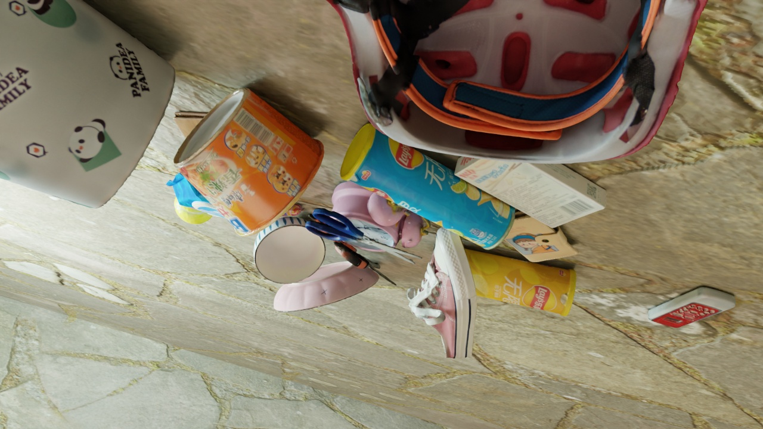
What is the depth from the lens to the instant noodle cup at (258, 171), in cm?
63.6
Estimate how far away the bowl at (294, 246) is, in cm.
91.1
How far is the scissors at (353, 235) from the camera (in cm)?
75.0
